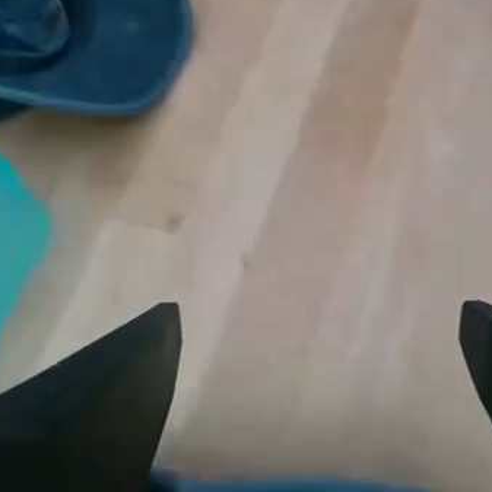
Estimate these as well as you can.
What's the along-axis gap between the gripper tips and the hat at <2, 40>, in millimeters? Around 273mm
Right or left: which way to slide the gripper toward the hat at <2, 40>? Left
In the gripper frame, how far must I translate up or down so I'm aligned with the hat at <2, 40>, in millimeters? Up by 72mm
